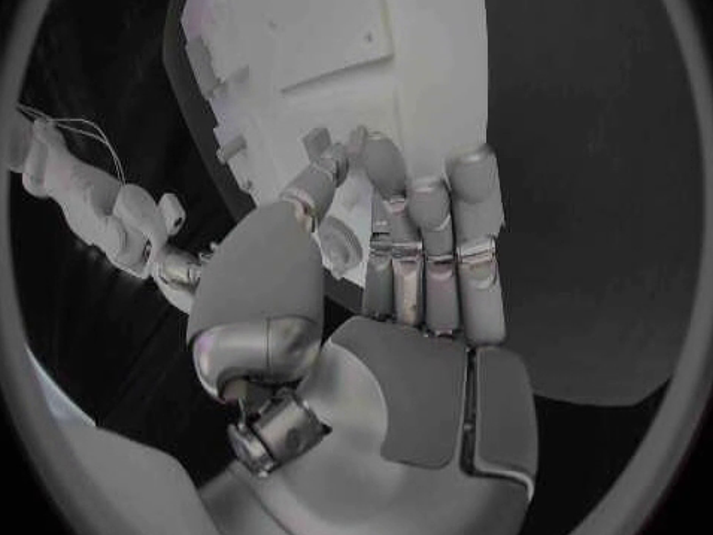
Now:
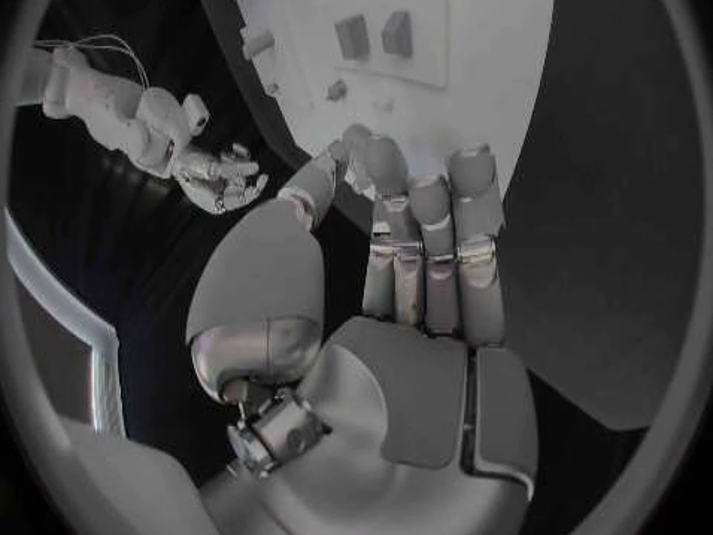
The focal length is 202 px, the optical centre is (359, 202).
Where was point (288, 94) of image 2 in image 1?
[262, 189]
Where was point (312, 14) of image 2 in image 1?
[280, 123]
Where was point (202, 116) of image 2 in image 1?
[178, 216]
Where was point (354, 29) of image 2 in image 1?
[318, 142]
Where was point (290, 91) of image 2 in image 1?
[263, 187]
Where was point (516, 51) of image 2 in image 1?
[458, 138]
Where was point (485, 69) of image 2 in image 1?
[434, 158]
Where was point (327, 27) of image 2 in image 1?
[294, 136]
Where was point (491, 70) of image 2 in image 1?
[439, 158]
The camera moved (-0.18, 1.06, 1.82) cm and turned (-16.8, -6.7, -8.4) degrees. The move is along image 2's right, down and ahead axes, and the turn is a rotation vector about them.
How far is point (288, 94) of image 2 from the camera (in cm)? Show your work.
Match in image 1: (262, 189)
Lens distortion: too large to triangulate
Depth by eye ~ 26.8 cm
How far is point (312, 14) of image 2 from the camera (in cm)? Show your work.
Match in image 1: (280, 123)
Lens distortion: too large to triangulate
Depth by eye ~ 15.0 cm
